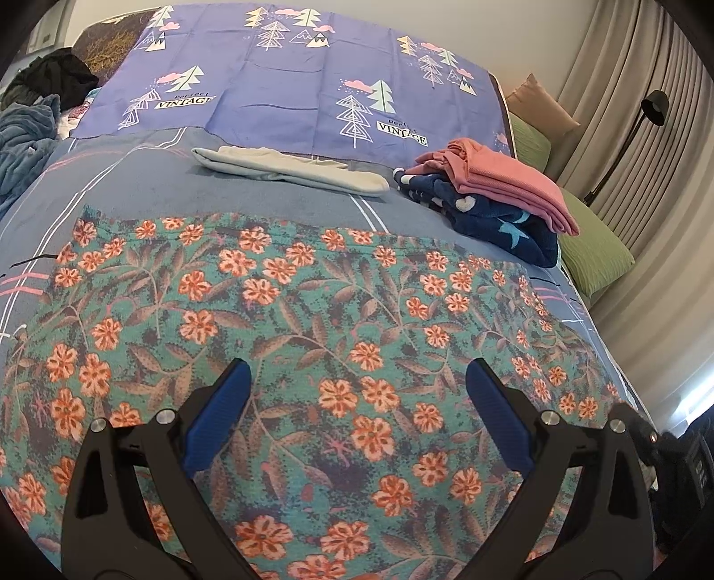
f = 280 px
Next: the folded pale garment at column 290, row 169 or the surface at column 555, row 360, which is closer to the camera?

the surface at column 555, row 360

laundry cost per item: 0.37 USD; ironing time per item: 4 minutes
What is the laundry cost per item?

0.37 USD per item

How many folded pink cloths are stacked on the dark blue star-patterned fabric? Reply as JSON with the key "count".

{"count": 1}

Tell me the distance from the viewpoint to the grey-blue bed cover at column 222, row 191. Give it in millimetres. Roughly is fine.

218 millimeters

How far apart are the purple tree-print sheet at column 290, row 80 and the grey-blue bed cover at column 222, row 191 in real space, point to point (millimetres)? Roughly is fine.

618 millimeters

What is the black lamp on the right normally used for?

It is used to light up the area around it.

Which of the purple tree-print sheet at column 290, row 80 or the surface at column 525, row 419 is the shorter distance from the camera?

the surface at column 525, row 419

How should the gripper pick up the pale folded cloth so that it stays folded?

Grip all layers together and lift gently.

